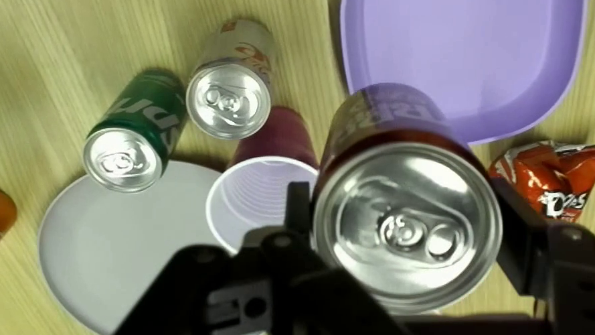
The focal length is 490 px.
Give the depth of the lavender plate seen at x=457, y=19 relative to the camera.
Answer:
15.5 inches
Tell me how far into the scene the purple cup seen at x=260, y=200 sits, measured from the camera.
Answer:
15.7 inches
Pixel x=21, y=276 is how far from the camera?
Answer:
21.3 inches
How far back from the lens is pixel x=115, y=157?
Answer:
13.3 inches
